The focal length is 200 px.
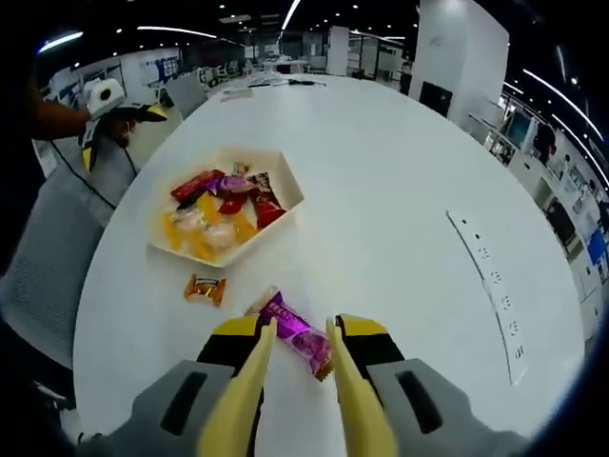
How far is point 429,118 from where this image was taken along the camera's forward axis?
64.0cm

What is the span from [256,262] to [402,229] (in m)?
0.18

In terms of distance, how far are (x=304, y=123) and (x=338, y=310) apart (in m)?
0.44

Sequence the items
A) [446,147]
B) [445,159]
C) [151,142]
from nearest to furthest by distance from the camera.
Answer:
1. [445,159]
2. [446,147]
3. [151,142]

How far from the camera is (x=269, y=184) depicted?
0.26 metres

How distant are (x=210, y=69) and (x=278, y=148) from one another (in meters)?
7.11

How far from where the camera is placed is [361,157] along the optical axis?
1.142ft

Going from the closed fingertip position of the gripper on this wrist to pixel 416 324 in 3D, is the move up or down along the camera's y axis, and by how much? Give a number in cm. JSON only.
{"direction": "down", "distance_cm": 3.6}

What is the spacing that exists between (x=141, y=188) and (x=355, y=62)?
6.71 metres

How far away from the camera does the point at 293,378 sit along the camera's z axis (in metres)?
0.13

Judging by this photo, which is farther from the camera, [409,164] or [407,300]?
[409,164]

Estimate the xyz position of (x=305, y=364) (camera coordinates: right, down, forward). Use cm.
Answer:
(0.3, 11.1, 14.0)

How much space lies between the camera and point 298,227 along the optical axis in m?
0.23

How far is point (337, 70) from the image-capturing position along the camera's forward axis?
4.57 m

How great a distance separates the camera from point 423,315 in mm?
163

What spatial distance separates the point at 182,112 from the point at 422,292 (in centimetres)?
151.4

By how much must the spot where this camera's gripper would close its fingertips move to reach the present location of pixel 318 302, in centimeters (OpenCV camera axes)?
(0.4, 1.1, 4.9)

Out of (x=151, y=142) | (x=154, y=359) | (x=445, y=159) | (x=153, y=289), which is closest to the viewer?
(x=154, y=359)

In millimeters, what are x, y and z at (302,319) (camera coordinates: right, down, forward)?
(0, 73, 153)

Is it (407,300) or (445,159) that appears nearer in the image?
(407,300)

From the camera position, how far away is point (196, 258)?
0.553ft

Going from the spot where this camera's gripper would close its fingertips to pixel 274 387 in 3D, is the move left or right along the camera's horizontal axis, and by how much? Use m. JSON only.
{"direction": "left", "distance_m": 0.034}

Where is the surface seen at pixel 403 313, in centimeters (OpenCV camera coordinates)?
(9.9, 8.2, 16.6)

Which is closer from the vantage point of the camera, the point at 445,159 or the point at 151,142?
the point at 445,159

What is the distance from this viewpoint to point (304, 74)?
1271mm

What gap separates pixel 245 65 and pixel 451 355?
23.667ft

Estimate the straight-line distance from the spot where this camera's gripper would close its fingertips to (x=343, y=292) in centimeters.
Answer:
6.2
